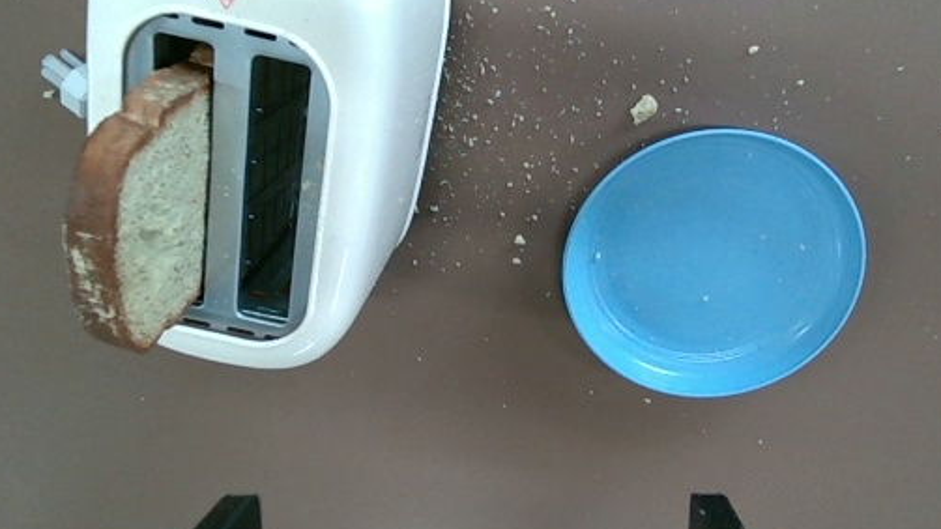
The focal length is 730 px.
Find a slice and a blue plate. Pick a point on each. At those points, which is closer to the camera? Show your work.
Slice: pixel (137, 200), depth ≈ 26.9 cm
Blue plate: pixel (715, 257), depth ≈ 49.5 cm
Depths: 26.9 < 49.5
Closer to the camera: slice
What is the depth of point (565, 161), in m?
0.478
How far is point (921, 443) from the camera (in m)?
0.556
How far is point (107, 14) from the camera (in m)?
0.294
